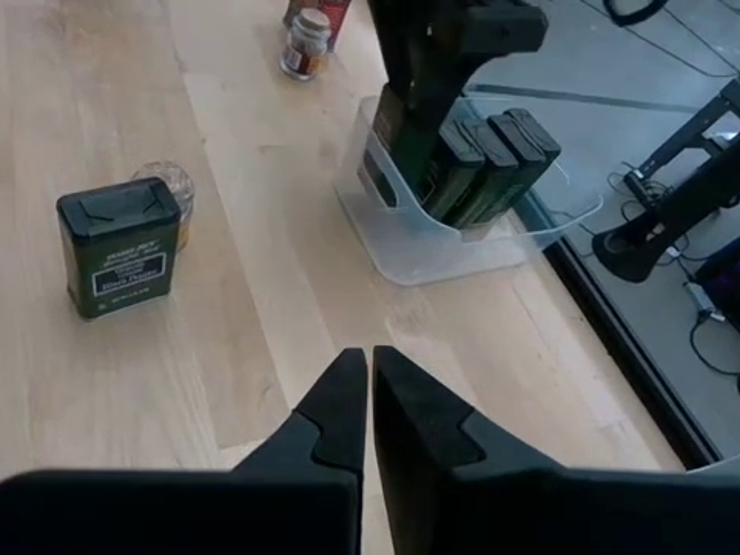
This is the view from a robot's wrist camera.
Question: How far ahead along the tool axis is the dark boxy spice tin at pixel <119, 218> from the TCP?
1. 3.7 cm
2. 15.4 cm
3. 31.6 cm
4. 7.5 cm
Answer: 2

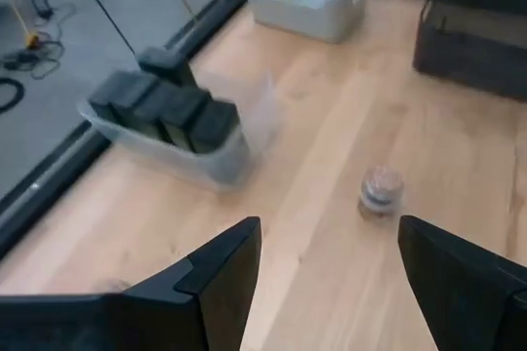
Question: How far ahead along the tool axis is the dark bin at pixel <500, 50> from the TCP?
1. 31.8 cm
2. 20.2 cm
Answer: 1

